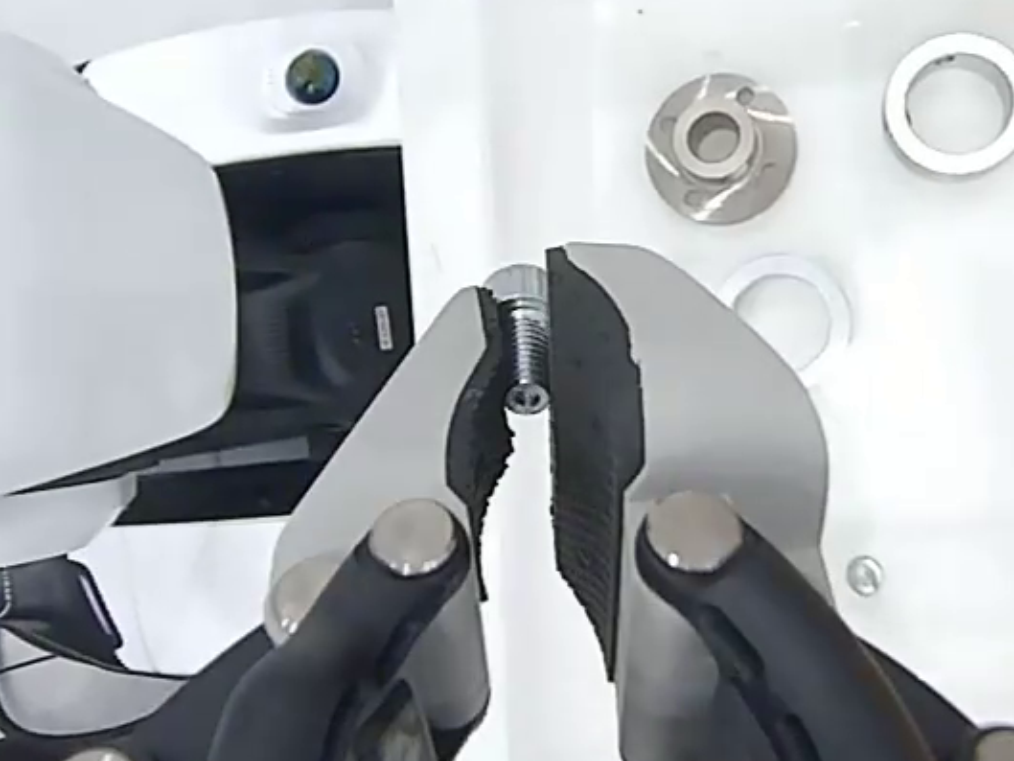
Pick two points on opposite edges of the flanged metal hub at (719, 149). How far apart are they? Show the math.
True size ≈ 5.6 cm
Edge pixels: (646, 149), (796, 149)
Size in the image = 796 - 646 = 150 px
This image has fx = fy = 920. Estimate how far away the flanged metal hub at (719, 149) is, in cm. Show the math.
Distance = focal length · true size / size in the image = 920 · 5.6 / 150 = 34.3 cm
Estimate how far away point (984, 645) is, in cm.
31.6
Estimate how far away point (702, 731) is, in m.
0.088
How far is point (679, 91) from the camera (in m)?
0.349
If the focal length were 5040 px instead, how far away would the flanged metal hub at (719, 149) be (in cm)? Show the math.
Distance = focal length · true size / size in the image = 5040 · 5.6 / 150 = 188.2 cm
